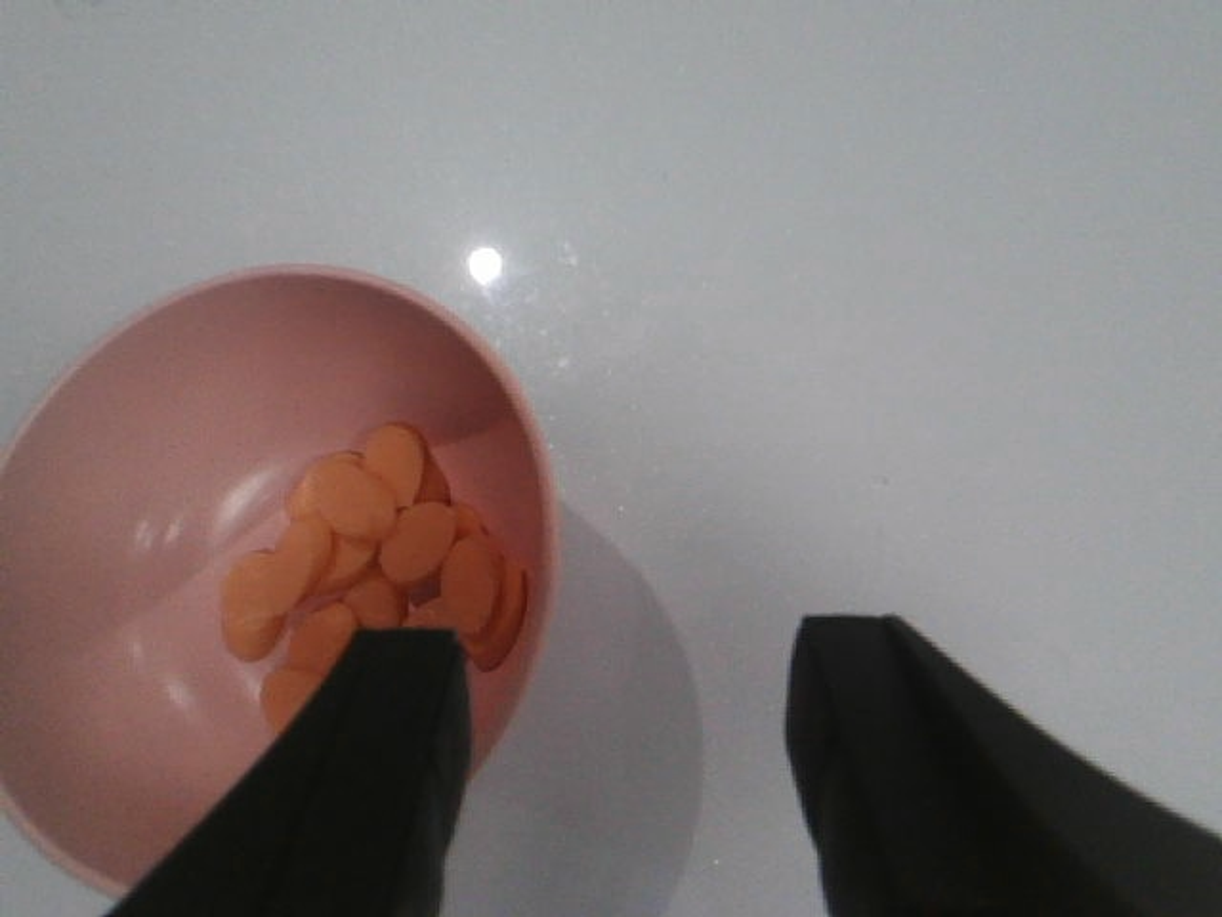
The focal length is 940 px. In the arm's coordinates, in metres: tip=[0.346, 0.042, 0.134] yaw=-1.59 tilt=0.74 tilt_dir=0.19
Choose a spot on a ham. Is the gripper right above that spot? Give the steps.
Ham: at (390, 547)
Spot straight below the gripper: (726, 741)
Gap right in the image ≈ -0.080 m
Gap up in the image ≈ 0.048 m
Image right, in the arm's axes = (cos(yaw), sin(yaw)) = (cos(-1.59), sin(-1.59)) = (-0.019, -1.000)
Image up, in the arm's axes = (-sin(yaw), cos(yaw)) = (1.000, -0.019)
Move = gap right × image right + gap up × image up = -0.080 × (-0.019, -1.000) + 0.048 × (1.000, -0.019) = (0.050, 0.079) m
Target = tip + move = (0.346, 0.042) + (0.050, 0.079) = (0.396, 0.121) m
Distance to move = √(0.050² + 0.079²) = 0.093 m
Lined up (within 0.02 m)? 0.093 ≥ 0.02, so no
